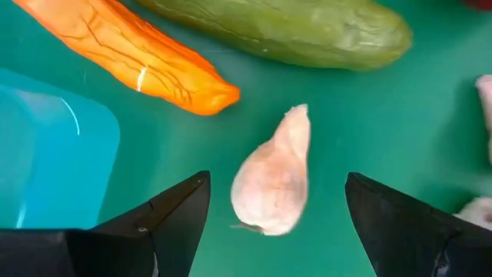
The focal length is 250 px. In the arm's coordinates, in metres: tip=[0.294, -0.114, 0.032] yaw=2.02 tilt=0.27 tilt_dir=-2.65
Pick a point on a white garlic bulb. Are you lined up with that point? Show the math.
White garlic bulb: pixel (274, 185)
Spot straight below the gripper: (267, 173)
Error right in the image: about 0.004 m
Error up in the image: about -0.006 m
Image right, in the arm's axes = (cos(yaw), sin(yaw)) = (cos(2.02), sin(2.02)) = (-0.434, 0.901)
Image up, in the arm's axes = (-sin(yaw), cos(yaw)) = (-0.901, -0.434)
Move = error right * image right + error up * image up = 0.004 * (-0.434, 0.901) + (-0.006) * (-0.901, -0.434) = (0.004, 0.006) m
New position = tip + move = (0.294, -0.114) + (0.004, 0.006) = (0.298, -0.108) m
Length of the move = sqrt(0.004^2 + 0.006^2) = 0.007 m
Lined up (within 0.02 m)? 0.007 < 0.02, so yes
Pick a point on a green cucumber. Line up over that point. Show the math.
Green cucumber: pixel (284, 28)
Spot straight below the gripper: (267, 173)
Error right in the image: about 0.007 m
Error up in the image: about 0.073 m
Image right, in the arm's axes = (cos(yaw), sin(yaw)) = (cos(2.02), sin(2.02)) = (-0.434, 0.901)
Image up, in the arm's axes = (-sin(yaw), cos(yaw)) = (-0.901, -0.434)
Move = error right * image right + error up * image up = 0.007 * (-0.434, 0.901) + 0.073 * (-0.901, -0.434) = (-0.069, -0.025) m
New position = tip + move = (0.294, -0.114) + (-0.069, -0.025) = (0.225, -0.139) m
Length of the move = sqrt((-0.069)^2 + (-0.025)^2) = 0.073 m
Lined up to begin with (within 0.02 m)? 0.073 >= 0.02, so no
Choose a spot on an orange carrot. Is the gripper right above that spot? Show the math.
Orange carrot: pixel (131, 53)
Spot straight below the gripper: (267, 173)
Error right in the image: about -0.074 m
Error up in the image: about 0.066 m
Image right, in the arm's axes = (cos(yaw), sin(yaw)) = (cos(2.02), sin(2.02)) = (-0.434, 0.901)
Image up, in the arm's axes = (-sin(yaw), cos(yaw)) = (-0.901, -0.434)
Move = error right * image right + error up * image up = -0.074 * (-0.434, 0.901) + 0.066 * (-0.901, -0.434) = (-0.027, -0.095) m
New position = tip + move = (0.294, -0.114) + (-0.027, -0.095) = (0.267, -0.209) m
Length of the move = sqrt((-0.027)^2 + (-0.095)^2) = 0.099 m
Lined up (within 0.02 m)? 0.099 >= 0.02, so no
